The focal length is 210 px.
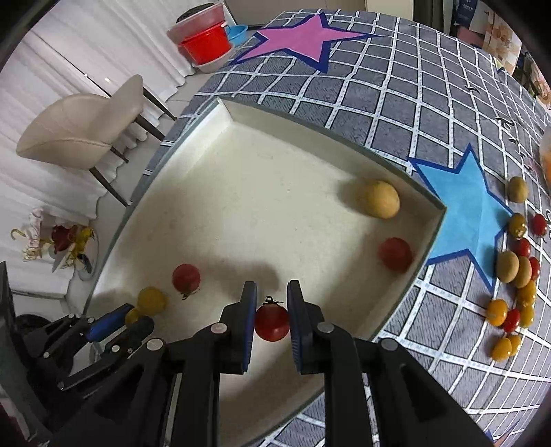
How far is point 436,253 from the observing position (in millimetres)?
119

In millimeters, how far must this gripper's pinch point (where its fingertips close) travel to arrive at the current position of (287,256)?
30

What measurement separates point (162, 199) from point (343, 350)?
7.82 inches

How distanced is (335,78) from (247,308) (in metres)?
0.233

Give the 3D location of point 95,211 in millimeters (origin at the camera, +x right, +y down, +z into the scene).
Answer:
(-1258, -167, 1137)

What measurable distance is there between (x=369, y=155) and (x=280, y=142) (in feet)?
0.270

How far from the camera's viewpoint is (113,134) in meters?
0.600

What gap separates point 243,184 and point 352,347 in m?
0.145

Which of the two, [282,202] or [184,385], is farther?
[282,202]

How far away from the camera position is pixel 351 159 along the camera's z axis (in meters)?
0.133

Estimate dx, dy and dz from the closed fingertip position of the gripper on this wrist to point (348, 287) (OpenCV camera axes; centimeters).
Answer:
(5.1, -0.1, 0.3)

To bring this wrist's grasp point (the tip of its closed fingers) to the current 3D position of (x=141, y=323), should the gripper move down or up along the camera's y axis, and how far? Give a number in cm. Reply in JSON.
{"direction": "down", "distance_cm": 4.0}

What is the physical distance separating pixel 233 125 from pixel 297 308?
18.5 centimetres

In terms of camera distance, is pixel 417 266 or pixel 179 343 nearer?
pixel 179 343

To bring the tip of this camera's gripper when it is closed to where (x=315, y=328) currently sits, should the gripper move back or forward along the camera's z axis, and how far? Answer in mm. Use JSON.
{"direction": "back", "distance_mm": 51}

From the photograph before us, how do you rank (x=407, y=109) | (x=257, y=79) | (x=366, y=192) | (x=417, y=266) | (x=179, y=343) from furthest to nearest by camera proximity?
(x=257, y=79), (x=407, y=109), (x=366, y=192), (x=417, y=266), (x=179, y=343)

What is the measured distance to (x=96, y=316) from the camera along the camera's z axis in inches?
6.97

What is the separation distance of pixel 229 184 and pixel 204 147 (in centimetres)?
5.6

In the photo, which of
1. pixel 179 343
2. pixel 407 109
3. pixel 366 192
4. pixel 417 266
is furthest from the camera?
pixel 407 109

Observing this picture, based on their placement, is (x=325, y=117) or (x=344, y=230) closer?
(x=344, y=230)

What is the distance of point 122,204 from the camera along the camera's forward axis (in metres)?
1.044

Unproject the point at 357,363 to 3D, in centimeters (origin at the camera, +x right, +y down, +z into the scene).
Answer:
(2.9, 4.3, 5.6)

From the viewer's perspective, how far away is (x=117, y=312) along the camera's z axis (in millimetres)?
149

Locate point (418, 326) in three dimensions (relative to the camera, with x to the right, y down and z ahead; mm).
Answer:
(104, 64, 112)

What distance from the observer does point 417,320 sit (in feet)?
0.371

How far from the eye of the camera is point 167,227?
0.606 feet

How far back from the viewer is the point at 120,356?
0.337 feet
